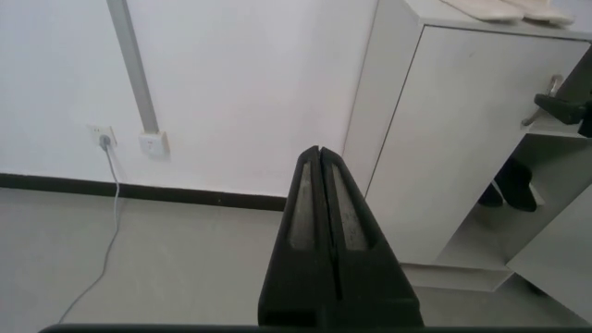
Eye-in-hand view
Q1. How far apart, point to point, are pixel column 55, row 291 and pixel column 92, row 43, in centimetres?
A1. Around 64.1 cm.

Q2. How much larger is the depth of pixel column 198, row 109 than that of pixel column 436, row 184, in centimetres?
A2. Around 19.2 cm.

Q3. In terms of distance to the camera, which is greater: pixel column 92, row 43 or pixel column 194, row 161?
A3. Pixel column 194, row 161.

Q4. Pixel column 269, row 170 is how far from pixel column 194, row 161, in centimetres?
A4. Around 22.4 cm.

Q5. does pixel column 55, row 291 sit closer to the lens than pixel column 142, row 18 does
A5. No.

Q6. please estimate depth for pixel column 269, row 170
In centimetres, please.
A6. Around 91.7 cm.

